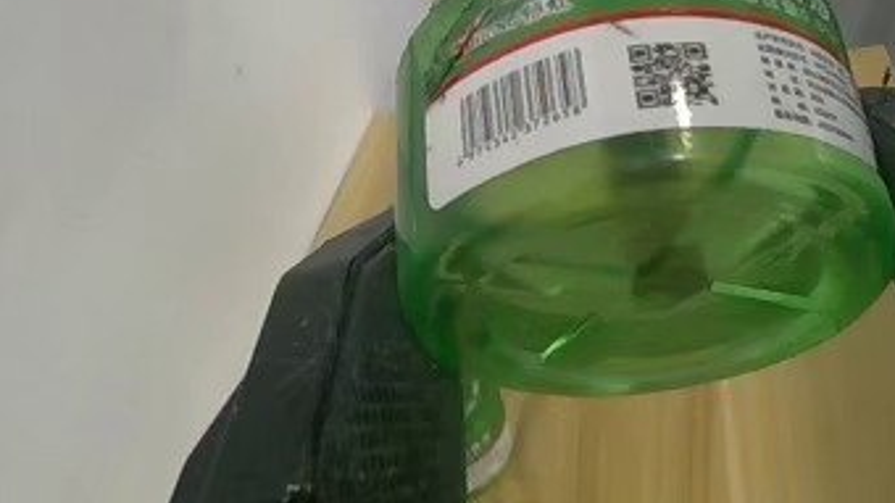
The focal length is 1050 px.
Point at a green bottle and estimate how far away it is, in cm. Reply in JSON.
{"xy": [646, 204], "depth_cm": 7.4}
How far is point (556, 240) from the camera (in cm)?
7.7
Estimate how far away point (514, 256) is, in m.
0.078
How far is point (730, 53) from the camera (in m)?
0.078
